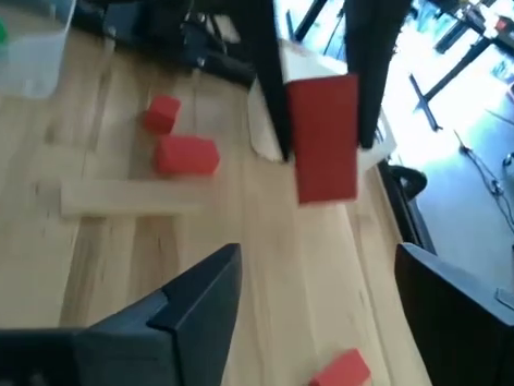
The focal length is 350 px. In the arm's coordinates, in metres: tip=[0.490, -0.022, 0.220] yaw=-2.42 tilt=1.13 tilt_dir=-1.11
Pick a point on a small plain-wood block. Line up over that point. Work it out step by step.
Small plain-wood block: pixel (94, 197)
Where the gripper would land: below the picture
Gap right in the picture: about -0.093 m
Gap up in the picture: about 0.147 m
Picture right, in the arm's axes = (cos(yaw), sin(yaw)) = (cos(-2.42), sin(-2.42)) = (-0.751, -0.661)
Picture up, in the arm's axes = (-sin(yaw), cos(yaw)) = (0.661, -0.751)
Move = gap right * picture right + gap up * picture up = -0.093 * (-0.751, -0.661) + 0.147 * (0.661, -0.751) = (0.167, -0.049) m
Target = tip + move = (0.490, -0.022) + (0.167, -0.049) = (0.657, -0.071) m
Length of the move = sqrt(0.167^2 + (-0.049)^2) = 0.174 m
Lined up before moving (within 0.02 m)? 0.174 >= 0.02, so no
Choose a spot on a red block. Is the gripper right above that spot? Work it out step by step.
Red block: pixel (186, 154)
Where the gripper would land: below the picture
Gap right in the picture: about -0.028 m
Gap up in the picture: about 0.218 m
Picture right, in the arm's axes = (cos(yaw), sin(yaw)) = (cos(-2.42), sin(-2.42)) = (-0.751, -0.661)
Picture up, in the arm's axes = (-sin(yaw), cos(yaw)) = (0.661, -0.751)
Move = gap right * picture right + gap up * picture up = -0.028 * (-0.751, -0.661) + 0.218 * (0.661, -0.751) = (0.165, -0.145) m
Target = tip + move = (0.490, -0.022) + (0.165, -0.145) = (0.655, -0.167) m
Length of the move = sqrt(0.165^2 + (-0.145)^2) = 0.220 m
Lined up (within 0.02 m)? 0.220 >= 0.02, so no
